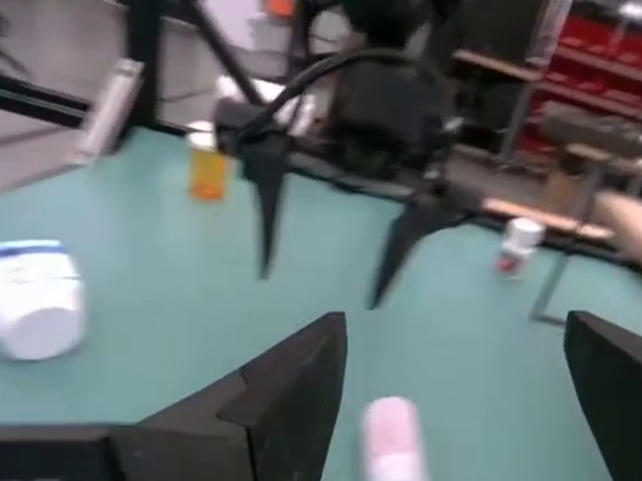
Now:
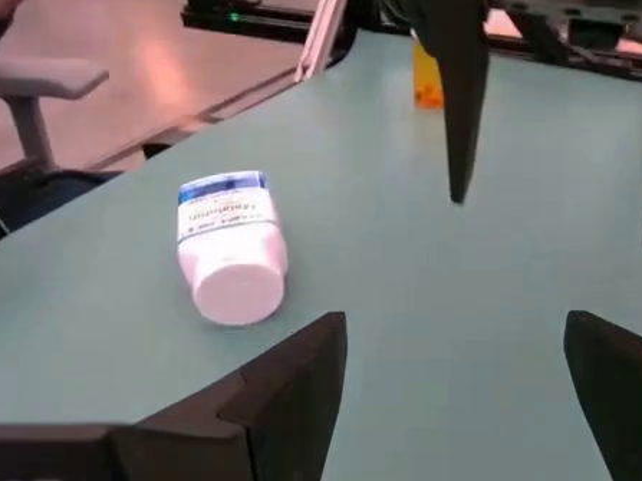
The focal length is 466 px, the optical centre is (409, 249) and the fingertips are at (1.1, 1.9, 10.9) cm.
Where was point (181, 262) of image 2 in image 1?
out of view
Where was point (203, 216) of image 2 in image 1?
[4, 272]
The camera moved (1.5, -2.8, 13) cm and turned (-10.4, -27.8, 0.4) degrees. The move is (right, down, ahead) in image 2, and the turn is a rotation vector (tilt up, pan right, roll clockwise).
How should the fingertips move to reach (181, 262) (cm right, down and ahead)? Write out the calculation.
In image 1: out of view, so can't triangulate
Depth ≈ 21.6 cm
Right of the camera = (x - centre x) × depth / focal length = (181 - 409) × 21.6 / 466 = -10.6 cm
Down from the camera = (y - centre y) × depth / focal length = (262 - 249) × 21.6 / 466 = 0.6 cm
Offset = (right, down, depth) - fingertips = (-10.6, 0.6, 21.6) - (1.1, 1.9, 10.9) = (-11.7, -1.3, 10.7) cm
Is that point where the fingertips would close? no
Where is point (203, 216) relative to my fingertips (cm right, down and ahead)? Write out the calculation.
In image 1: (4, 272)
Lens distortion: small
Corrected for the turn = (4, 272) rotated by (10.4, 27.8, -0.4) degrees = (299, 191)
Shift in x = 299 - 203 = 96 px
Pixels from centre = 299 - 409 = -110 px
Depth = (focal length × move right - pixels from centre × move ahead) / shift = (466 × 1.5 - (-110) × 13) / 96 = (699 - (-1430)) / 96 = 2129 / 96 = 22.2 cm
Right of the camera = (x - centre x) × depth / focal length = (203 - 409) × 22.2 / 466 = -9.8 cm
Down from the camera = (y - centre y) × depth / focal length = (216 - 249) × 22.2 / 466 = -1.6 cm
Offset = (right, down, depth) - fingertips = (-9.8, -1.6, 22.2) - (1.1, 1.9, 10.9) = (-10.9, -3.5, 11.3) cm
Is that point where the fingertips would close? no
